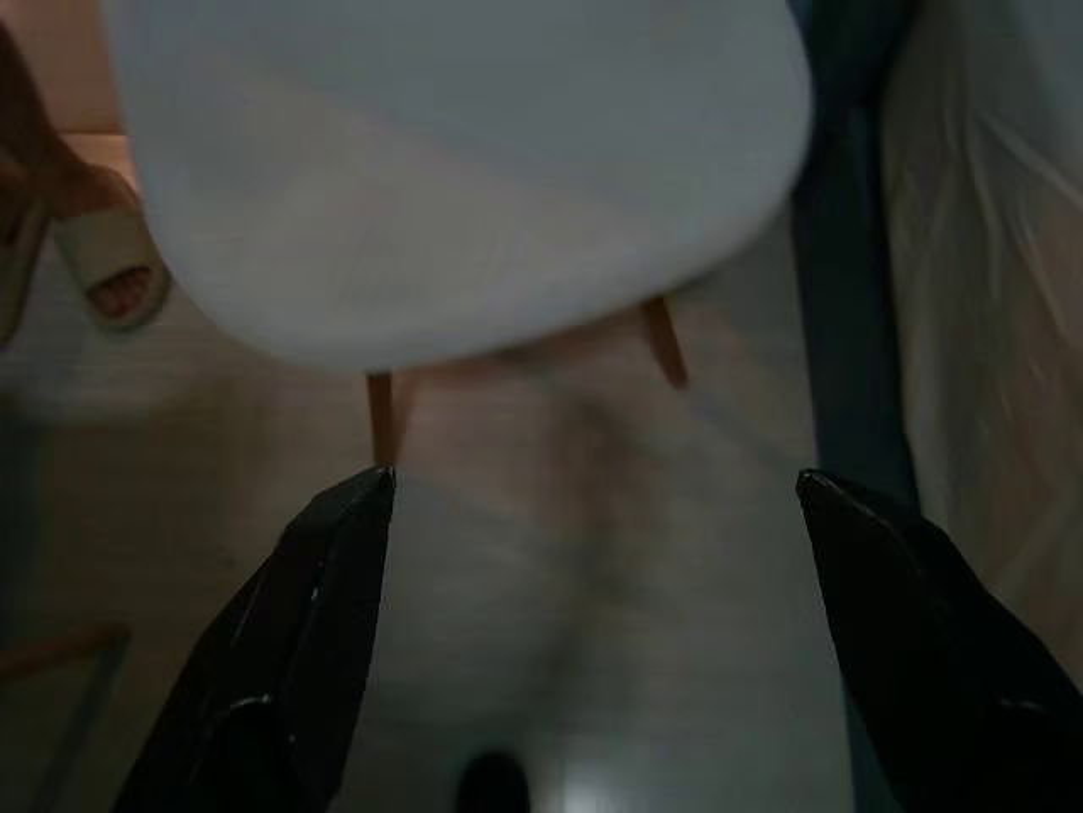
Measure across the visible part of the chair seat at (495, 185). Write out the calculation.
True size ≈ 39.9 cm
Opposite edges: (142, 185), (792, 185)
Apparent size = 792 - 142 = 650 px
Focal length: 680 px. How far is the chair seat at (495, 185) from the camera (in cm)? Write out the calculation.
Depth = focal length · true size / apparent size = 680 · 39.9 / 650 = 41.7 cm
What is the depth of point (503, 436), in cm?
83.1
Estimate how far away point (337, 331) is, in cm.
39.9
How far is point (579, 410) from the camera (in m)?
0.832
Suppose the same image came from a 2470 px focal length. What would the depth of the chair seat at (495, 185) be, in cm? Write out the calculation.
Depth = focal length · true size / apparent size = 2470 · 39.9 / 650 = 151.6 cm
